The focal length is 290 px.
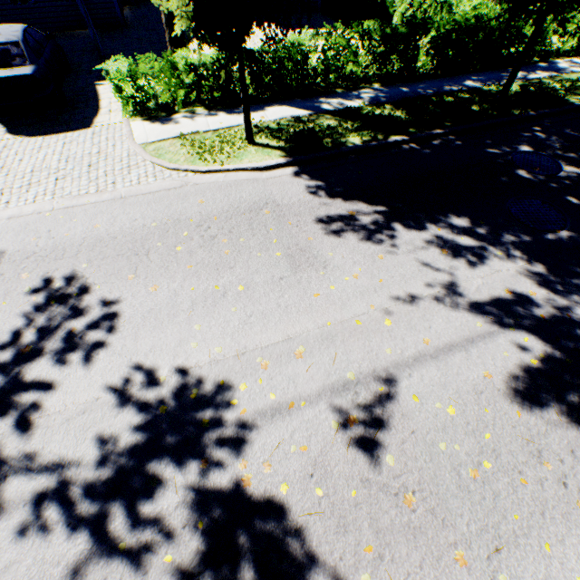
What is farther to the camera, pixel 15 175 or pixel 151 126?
pixel 151 126

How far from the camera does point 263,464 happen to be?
11.2ft

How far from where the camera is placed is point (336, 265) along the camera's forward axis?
5223 mm

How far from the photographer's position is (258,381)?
3988 mm

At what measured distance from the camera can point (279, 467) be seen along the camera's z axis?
3410 millimetres

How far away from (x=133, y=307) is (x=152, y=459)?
7.51 ft

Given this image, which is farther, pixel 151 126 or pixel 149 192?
pixel 151 126

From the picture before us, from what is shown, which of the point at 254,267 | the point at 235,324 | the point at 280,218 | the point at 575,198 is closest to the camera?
the point at 235,324

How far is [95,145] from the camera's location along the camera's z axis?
748 cm

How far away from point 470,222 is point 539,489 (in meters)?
4.55

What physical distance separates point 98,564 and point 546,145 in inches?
469

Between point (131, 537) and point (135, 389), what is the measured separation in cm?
159

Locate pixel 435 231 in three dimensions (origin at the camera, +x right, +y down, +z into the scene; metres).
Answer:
(2.88, -1.16, 5.73)

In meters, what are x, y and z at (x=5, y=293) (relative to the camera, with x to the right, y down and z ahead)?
(-4.71, 0.05, 4.81)

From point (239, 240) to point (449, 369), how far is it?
4087mm

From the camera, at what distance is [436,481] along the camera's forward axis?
10.9 feet

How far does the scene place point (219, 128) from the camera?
26.0 feet

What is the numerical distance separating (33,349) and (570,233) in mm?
9604

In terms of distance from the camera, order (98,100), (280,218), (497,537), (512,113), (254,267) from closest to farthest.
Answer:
(497,537)
(254,267)
(280,218)
(512,113)
(98,100)

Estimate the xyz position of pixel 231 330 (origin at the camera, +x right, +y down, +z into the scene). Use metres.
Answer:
(-0.90, 0.62, 4.44)

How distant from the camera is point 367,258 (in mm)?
5312

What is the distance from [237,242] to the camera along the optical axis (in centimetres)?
552

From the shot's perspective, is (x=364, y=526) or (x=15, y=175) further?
(x=15, y=175)
